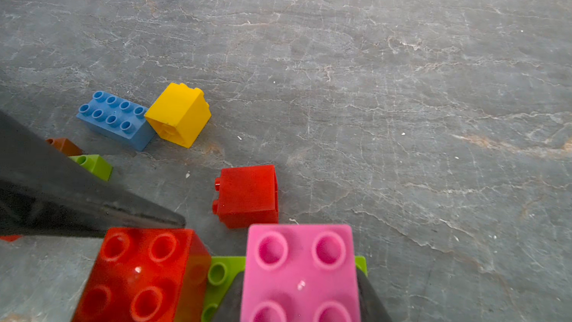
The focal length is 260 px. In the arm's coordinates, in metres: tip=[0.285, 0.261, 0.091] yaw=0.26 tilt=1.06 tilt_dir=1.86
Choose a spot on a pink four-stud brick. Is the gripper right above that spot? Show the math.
Pink four-stud brick: pixel (299, 294)
Spot straight below the gripper: (300, 284)
Error right in the image ~ 0.001 m
Error up in the image ~ -0.005 m
Image right, in the arm's axes = (cos(yaw), sin(yaw)) = (cos(0.26), sin(0.26)) = (0.966, 0.257)
Image up, in the arm's axes = (-sin(yaw), cos(yaw)) = (-0.257, 0.966)
Move = error right * image right + error up * image up = 0.001 * (0.966, 0.257) + (-0.005) * (-0.257, 0.966) = (0.002, -0.005) m
Target = tip + move = (0.285, 0.261) + (0.002, -0.005) = (0.287, 0.256) m
Length of the move = sqrt(0.002**2 + (-0.005)**2) = 0.005 m
Lined up (within 0.02 m)? 0.005 < 0.02, so yes
